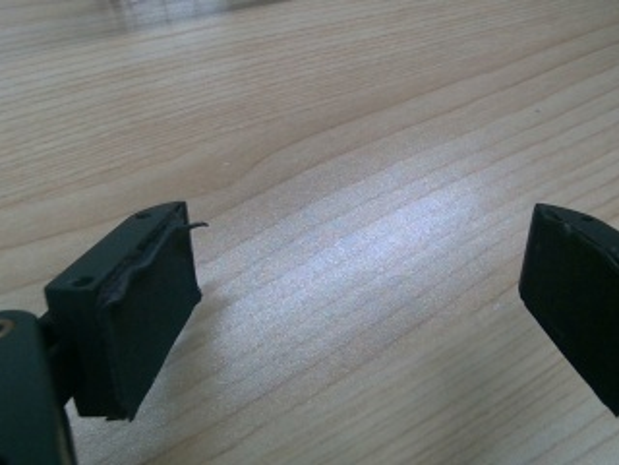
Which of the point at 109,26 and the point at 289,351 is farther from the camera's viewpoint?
the point at 109,26

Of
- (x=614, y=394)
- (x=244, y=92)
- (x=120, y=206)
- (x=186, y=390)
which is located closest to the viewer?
(x=614, y=394)

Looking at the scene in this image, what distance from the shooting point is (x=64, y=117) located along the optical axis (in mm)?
142

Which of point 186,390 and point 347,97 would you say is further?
point 347,97

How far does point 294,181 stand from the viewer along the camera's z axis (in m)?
0.138

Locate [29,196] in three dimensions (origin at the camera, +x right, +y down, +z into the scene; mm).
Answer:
(-82, -11, 128)

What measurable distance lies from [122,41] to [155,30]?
0.51 inches

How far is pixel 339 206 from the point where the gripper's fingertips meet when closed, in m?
0.027

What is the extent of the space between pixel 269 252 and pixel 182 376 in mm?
41

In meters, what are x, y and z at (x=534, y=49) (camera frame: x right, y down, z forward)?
(0.099, -0.080, 0.178)

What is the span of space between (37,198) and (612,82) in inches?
8.79

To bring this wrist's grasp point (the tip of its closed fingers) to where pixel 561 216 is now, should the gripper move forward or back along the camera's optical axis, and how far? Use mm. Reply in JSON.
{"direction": "back", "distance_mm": 24}

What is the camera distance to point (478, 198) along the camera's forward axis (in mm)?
141

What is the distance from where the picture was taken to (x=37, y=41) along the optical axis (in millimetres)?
155

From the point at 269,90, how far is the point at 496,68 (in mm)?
95

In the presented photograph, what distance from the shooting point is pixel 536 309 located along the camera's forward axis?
9.5cm

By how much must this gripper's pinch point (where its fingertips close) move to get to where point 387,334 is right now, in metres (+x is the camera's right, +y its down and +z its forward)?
(0.006, 0.027, 0.007)

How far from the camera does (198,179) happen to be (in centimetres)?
13.5

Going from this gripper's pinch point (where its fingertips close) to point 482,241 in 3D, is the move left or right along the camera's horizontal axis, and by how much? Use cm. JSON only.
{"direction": "right", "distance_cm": 4.0}

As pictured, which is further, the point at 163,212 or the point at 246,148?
the point at 246,148

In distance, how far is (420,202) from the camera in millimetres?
138

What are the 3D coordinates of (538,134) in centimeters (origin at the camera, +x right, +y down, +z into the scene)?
(8.8, -3.8, 15.6)

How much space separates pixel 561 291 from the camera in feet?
0.280

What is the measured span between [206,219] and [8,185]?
0.059m

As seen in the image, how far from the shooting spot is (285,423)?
0.348 feet

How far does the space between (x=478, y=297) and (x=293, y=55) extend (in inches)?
4.41

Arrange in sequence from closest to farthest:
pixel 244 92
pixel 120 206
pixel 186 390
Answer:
1. pixel 186 390
2. pixel 120 206
3. pixel 244 92
